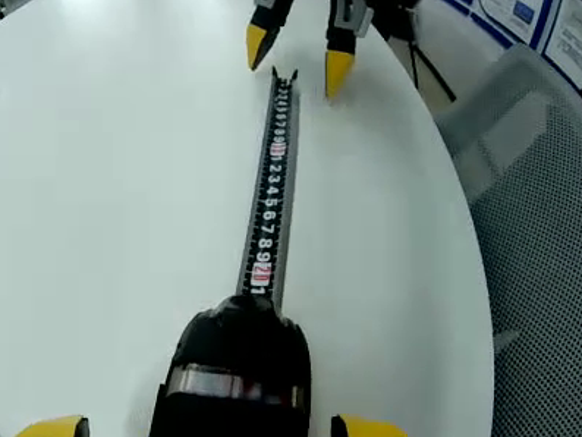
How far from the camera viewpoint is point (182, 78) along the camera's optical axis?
0.282 m

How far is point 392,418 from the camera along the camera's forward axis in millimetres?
140

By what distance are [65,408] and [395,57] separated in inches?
20.60

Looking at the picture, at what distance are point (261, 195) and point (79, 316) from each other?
0.439 ft

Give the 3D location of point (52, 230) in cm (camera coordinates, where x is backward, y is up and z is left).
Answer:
(-16.6, -0.3, 16.0)

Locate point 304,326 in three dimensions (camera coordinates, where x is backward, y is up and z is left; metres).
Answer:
(-0.162, -0.058, -0.008)

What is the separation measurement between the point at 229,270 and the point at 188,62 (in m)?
0.255

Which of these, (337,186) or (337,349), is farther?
(337,186)

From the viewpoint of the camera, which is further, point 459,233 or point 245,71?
point 245,71

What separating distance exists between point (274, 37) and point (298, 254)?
0.744 feet

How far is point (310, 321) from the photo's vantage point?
0.538 feet

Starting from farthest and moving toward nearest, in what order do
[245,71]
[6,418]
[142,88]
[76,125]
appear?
[245,71]
[142,88]
[76,125]
[6,418]

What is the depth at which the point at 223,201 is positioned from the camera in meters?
0.199

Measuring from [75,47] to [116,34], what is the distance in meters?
0.066

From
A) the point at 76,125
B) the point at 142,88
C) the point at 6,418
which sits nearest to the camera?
the point at 6,418

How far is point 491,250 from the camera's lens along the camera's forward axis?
23.2 centimetres

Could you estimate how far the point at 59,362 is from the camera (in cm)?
12.2

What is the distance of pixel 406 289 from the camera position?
0.612 feet

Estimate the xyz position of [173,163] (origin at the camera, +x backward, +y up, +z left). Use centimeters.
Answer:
(-21.3, 4.2, 8.3)

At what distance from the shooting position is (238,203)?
201 mm

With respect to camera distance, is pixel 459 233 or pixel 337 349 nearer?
pixel 337 349

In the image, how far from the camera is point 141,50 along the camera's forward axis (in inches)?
12.63

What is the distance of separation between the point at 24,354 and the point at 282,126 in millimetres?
241
